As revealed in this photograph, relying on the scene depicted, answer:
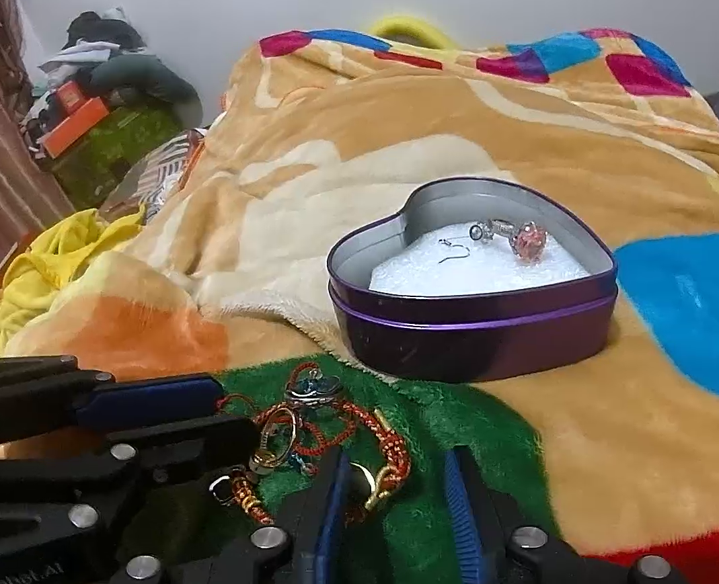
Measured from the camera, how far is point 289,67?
1.901ft

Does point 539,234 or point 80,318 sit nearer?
point 539,234

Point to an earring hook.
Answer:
(450,251)

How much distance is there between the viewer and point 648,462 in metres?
0.089

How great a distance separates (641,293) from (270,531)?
0.159 m

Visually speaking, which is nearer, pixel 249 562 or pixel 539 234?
pixel 249 562

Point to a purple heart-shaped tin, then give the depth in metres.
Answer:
[473, 343], 0.123 metres

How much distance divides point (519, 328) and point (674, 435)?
61 mm

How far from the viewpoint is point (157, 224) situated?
31.1cm

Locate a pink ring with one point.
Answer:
(530, 240)

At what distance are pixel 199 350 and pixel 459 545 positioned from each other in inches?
5.69

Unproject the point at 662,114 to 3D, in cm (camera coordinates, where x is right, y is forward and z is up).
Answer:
(37.5, 39.5, 24.9)

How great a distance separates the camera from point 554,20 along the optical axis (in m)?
0.993

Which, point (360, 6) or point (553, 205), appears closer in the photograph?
point (553, 205)

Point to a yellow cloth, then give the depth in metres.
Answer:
(49, 276), 0.533 metres

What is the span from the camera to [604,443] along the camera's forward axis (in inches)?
3.91

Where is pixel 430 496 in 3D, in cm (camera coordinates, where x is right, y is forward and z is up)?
(2.0, 10.7, -5.8)

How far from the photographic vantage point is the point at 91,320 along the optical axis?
0.192m

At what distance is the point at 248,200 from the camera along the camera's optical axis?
282 millimetres

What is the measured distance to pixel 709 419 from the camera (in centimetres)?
9.1

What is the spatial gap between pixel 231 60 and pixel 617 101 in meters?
1.455
